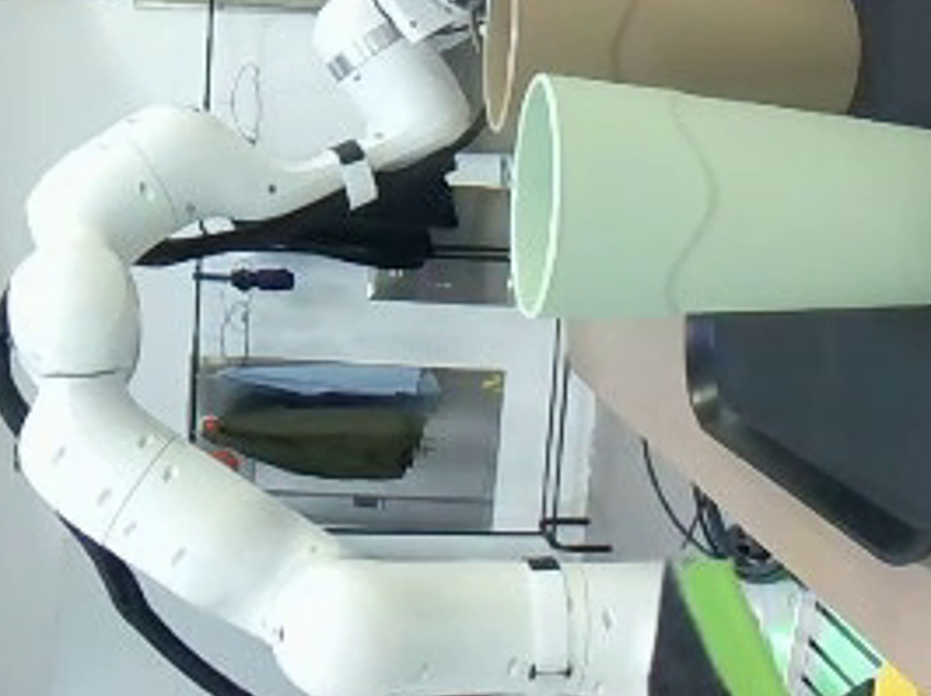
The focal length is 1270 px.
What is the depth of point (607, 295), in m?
0.417
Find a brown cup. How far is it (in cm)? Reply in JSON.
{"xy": [729, 33], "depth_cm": 50.8}
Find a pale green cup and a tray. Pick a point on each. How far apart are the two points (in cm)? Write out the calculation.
Pale green cup: pixel (659, 204), depth ≈ 40.1 cm
Tray: pixel (855, 407), depth ≈ 49.9 cm
Difference in the image plane ≈ 14.3 cm
Depth difference = 49.9 - 40.1 = 9.8 cm
Total distance = √(difference in the image plane² + depth difference²) = √(14.3² + 9.8²) = 17.3 cm
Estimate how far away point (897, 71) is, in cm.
47.1
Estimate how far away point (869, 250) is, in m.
0.411
